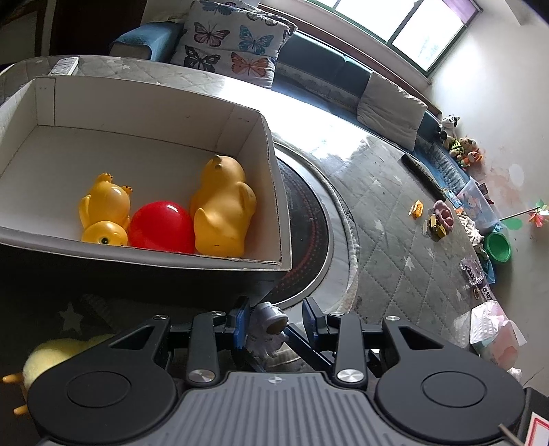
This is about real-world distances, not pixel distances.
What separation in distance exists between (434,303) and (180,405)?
0.368m

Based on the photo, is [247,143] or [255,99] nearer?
[247,143]

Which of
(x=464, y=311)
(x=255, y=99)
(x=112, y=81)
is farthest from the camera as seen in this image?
(x=255, y=99)

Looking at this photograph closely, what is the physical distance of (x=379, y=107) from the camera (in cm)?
165.6

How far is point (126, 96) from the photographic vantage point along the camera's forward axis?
19.7 centimetres

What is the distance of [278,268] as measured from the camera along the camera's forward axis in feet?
0.475

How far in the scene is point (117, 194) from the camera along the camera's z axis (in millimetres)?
157

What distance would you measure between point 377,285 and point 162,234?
233 millimetres

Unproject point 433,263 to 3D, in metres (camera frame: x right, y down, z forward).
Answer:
(0.263, 0.037, 0.368)

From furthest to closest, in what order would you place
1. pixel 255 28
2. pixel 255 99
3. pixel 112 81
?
pixel 255 28, pixel 255 99, pixel 112 81

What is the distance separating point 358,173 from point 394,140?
1.703 m

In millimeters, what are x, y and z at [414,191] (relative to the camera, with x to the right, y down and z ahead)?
(306, -112, 499)

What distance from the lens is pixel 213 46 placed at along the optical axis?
109.1 cm

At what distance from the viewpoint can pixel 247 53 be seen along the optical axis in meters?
1.163

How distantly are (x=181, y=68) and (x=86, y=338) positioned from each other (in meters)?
0.487

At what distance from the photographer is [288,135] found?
0.384 metres

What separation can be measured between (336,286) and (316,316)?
0.478 feet

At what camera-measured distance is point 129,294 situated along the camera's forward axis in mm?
148

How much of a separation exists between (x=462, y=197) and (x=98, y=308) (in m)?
2.186

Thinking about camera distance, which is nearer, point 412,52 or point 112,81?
point 112,81

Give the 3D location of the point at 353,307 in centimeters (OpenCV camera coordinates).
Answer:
(7.8, 6.7, 24.4)

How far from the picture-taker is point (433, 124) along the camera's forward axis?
6.151 feet

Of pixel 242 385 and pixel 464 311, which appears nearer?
pixel 242 385
